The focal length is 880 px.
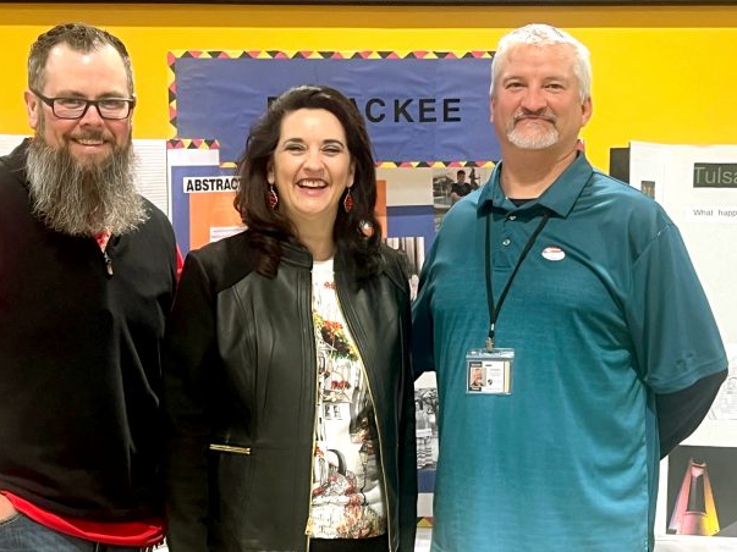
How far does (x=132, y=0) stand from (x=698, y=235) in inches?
80.4

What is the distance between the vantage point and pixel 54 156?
1.75 m

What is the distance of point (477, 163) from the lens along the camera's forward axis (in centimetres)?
288

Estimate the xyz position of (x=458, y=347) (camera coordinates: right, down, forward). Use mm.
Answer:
(188, 148, 1821)

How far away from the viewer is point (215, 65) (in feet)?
9.54

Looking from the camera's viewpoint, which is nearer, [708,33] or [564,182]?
[564,182]

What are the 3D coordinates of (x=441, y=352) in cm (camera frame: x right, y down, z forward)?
(16, 16, 189)

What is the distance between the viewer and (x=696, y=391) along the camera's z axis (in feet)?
5.99

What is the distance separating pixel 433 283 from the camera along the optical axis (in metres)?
1.95

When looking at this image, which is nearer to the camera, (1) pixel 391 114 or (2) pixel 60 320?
(2) pixel 60 320

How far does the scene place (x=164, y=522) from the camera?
1783 mm

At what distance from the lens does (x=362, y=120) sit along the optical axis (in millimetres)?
1844

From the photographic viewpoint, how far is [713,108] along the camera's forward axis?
2.96 metres

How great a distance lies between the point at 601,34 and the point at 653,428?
1590 millimetres

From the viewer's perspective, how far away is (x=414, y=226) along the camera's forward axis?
289 cm

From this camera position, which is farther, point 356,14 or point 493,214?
point 356,14

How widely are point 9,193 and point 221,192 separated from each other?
1.21 metres

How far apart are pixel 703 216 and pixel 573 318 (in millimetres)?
1268

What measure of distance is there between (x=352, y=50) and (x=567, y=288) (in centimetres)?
152

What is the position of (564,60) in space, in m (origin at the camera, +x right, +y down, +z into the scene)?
(0.41, -0.45, 1.83)

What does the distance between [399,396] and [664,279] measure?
583 mm
